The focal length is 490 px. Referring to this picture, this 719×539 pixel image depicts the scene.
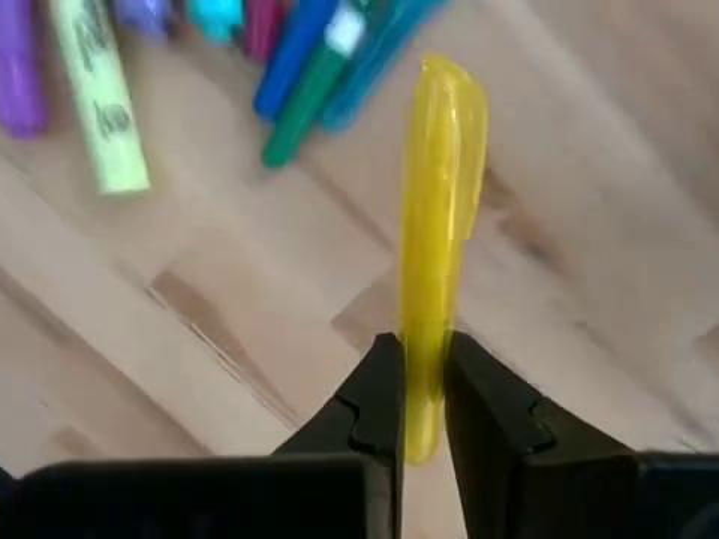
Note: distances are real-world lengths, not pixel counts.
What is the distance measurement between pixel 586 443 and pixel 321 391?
16.5cm

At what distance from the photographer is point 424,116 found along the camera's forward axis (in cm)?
8.5

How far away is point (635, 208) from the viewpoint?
0.568 feet

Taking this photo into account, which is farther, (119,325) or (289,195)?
(119,325)

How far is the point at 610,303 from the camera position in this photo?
0.606 ft

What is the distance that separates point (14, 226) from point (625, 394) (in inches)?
10.54

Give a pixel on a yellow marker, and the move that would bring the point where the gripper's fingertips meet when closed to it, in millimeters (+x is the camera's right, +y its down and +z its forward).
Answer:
(439, 225), offset (0, -27, -20)

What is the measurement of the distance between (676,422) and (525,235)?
104 mm

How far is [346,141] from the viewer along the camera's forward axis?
0.595 feet

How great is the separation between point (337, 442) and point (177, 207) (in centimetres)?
16.1

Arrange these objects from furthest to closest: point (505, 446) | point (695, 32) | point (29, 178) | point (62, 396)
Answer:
point (62, 396), point (29, 178), point (695, 32), point (505, 446)

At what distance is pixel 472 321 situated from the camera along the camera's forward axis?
0.640 feet

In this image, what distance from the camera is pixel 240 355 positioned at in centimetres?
21.5

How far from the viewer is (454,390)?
0.085m

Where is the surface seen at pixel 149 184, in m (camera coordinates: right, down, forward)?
(-0.079, -0.032, 0.185)

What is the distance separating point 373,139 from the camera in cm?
18.0

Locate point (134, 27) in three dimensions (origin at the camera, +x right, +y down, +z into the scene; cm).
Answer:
(-8.2, -8.8, 17.9)

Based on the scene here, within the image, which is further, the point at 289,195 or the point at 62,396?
the point at 62,396
